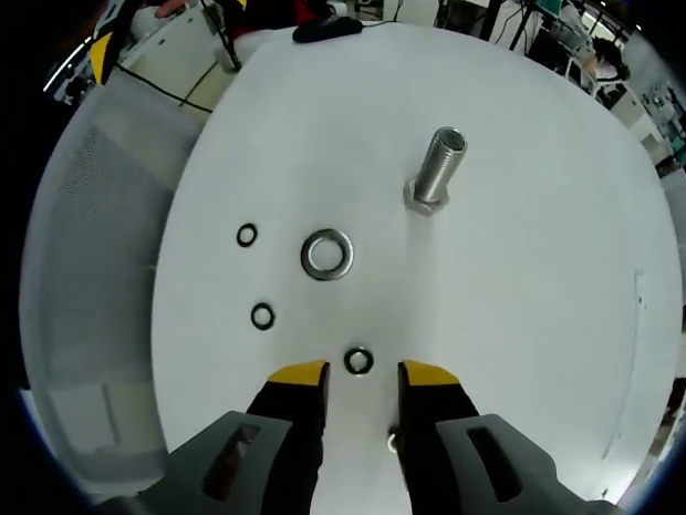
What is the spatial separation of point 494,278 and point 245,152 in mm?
230

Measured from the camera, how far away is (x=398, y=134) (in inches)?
6.96

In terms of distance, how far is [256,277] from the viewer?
0.156 meters

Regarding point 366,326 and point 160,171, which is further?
point 160,171

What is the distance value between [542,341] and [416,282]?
0.399 feet

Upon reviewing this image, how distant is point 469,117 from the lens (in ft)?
0.588

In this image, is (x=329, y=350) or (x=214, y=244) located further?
(x=214, y=244)

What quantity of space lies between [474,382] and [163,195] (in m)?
0.318

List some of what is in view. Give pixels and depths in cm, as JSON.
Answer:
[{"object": "large upright bolt", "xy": [435, 168], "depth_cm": 11.7}]

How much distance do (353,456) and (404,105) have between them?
297 mm

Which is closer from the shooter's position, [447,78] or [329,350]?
[329,350]

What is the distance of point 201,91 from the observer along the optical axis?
4.416 feet

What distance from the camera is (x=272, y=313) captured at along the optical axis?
5.85 inches

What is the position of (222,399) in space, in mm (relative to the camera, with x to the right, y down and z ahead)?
(-91, 105, 136)

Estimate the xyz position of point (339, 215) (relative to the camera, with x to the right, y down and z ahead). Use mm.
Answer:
(-3, -29, 162)

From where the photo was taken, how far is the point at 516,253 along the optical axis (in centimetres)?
14.5

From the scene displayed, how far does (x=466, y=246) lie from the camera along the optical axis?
150mm

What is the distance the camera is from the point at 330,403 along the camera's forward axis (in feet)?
0.433
